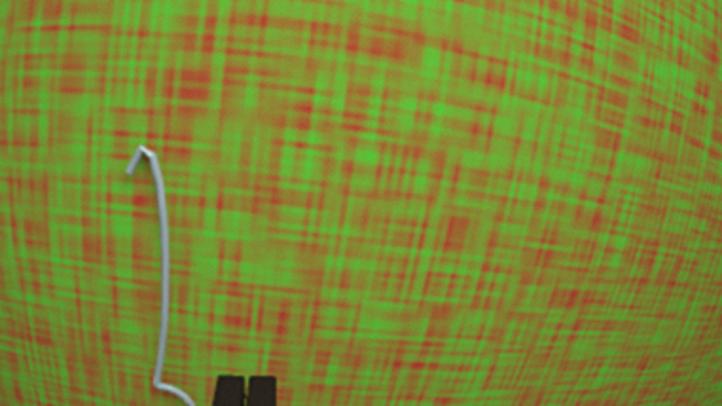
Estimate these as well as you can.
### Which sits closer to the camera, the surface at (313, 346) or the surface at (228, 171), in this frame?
surface at (228, 171)

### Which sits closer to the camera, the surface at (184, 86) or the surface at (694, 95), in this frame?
surface at (184, 86)

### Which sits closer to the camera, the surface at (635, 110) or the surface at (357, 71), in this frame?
surface at (357, 71)

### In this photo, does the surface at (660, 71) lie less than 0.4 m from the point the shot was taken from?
Yes.

